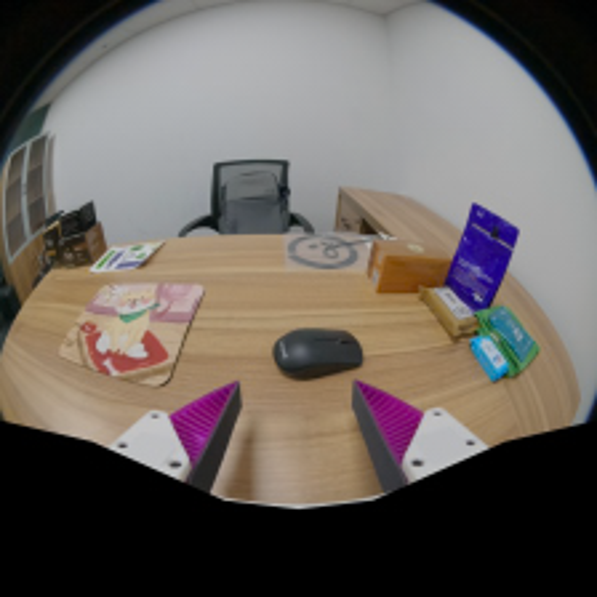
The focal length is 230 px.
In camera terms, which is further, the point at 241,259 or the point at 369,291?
the point at 241,259

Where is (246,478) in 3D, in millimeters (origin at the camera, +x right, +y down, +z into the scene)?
(-48, 166, 160)

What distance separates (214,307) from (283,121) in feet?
4.86

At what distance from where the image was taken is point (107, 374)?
0.712ft

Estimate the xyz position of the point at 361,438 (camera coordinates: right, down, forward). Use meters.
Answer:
(0.063, 0.143, 0.199)

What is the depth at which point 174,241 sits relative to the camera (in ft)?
1.80

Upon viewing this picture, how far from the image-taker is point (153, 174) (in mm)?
1310

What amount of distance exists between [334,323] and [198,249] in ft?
1.21

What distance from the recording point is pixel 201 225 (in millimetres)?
1092

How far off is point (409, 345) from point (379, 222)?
54.1 centimetres

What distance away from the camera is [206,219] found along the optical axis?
1.11m

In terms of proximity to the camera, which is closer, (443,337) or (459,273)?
(443,337)

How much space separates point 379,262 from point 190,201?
160.3 cm

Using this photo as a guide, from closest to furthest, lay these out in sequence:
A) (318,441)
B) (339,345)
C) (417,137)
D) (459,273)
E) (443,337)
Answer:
1. (318,441)
2. (339,345)
3. (443,337)
4. (459,273)
5. (417,137)

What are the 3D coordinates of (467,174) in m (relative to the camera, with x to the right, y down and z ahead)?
(0.763, -0.555, 0.722)

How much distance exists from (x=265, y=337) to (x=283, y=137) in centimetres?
150.8

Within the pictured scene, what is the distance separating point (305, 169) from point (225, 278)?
1.36 m

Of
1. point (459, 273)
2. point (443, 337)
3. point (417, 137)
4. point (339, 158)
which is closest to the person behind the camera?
point (443, 337)

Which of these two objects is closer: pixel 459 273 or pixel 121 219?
pixel 459 273

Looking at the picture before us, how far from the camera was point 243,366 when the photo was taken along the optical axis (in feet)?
0.87

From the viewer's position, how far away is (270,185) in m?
1.05

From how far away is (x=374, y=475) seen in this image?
0.538ft

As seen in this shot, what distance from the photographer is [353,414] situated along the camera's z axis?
222 mm
